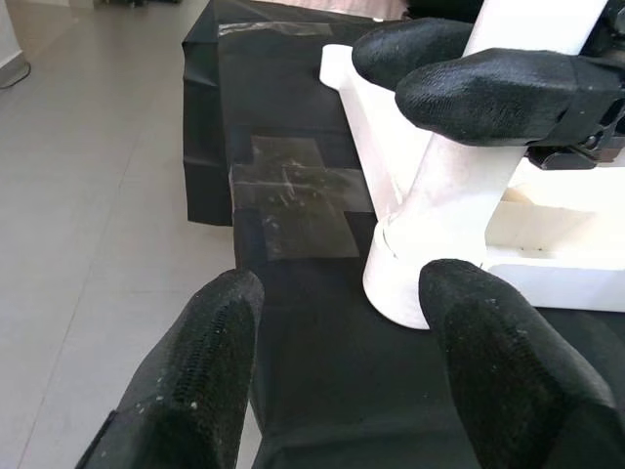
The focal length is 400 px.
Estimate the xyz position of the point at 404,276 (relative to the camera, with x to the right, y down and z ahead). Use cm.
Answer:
(4.4, 2.2, 20.7)

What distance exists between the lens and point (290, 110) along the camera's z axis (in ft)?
1.319

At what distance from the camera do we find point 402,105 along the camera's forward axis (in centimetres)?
12.3

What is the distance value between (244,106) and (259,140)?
0.067m

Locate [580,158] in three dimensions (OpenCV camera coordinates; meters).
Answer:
(0.102, -0.029, 0.154)

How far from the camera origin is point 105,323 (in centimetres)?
93.0

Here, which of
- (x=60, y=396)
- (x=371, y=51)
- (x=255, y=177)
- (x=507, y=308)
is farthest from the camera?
(x=60, y=396)

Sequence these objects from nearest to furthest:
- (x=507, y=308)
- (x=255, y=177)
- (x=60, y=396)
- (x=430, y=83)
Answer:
(x=507, y=308), (x=430, y=83), (x=255, y=177), (x=60, y=396)

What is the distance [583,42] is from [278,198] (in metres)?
0.198

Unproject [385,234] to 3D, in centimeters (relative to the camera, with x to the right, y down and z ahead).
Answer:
(3.5, 0.1, 21.5)

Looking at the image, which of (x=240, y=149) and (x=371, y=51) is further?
(x=240, y=149)

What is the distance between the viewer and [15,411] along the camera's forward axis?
0.770m

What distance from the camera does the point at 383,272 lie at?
215 mm

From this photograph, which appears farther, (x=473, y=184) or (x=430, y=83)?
(x=473, y=184)

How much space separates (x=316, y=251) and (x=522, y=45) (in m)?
0.159

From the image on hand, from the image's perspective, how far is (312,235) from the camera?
10.45 inches

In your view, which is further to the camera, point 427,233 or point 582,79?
point 427,233

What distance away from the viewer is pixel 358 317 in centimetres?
22.3

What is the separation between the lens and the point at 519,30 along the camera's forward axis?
13.5 centimetres

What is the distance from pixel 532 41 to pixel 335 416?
6.70 inches

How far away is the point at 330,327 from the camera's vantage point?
214mm

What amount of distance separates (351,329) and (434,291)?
0.414 ft

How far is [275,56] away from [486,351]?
0.521 meters
